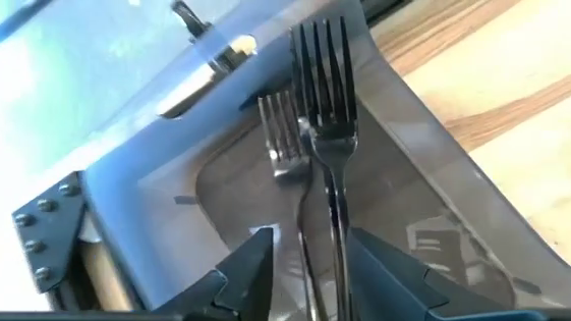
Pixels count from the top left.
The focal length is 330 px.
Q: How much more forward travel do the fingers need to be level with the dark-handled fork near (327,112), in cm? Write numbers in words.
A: Seven centimetres.
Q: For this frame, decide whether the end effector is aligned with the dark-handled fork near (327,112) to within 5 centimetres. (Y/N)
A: Y.
